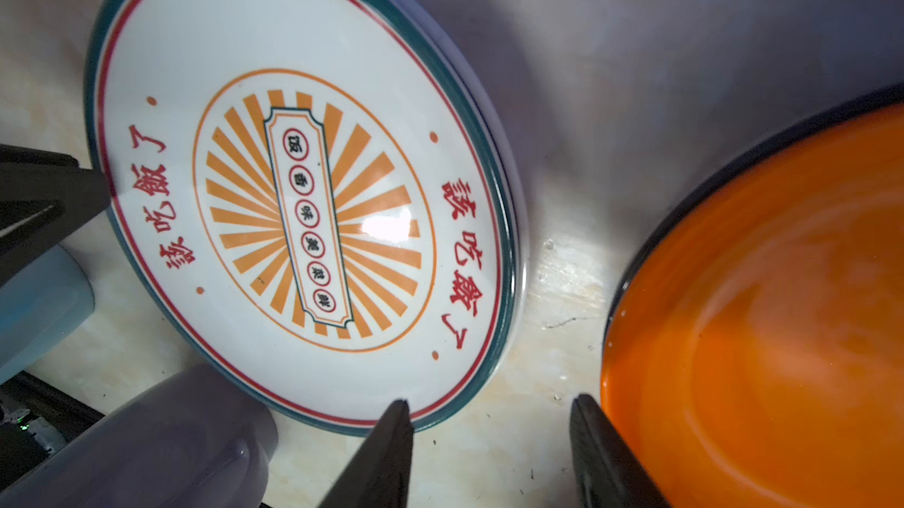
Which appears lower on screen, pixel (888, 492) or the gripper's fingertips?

pixel (888, 492)

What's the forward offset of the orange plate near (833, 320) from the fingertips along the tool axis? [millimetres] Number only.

16

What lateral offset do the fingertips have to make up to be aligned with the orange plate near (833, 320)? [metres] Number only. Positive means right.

0.097

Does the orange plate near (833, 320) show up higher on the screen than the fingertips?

yes

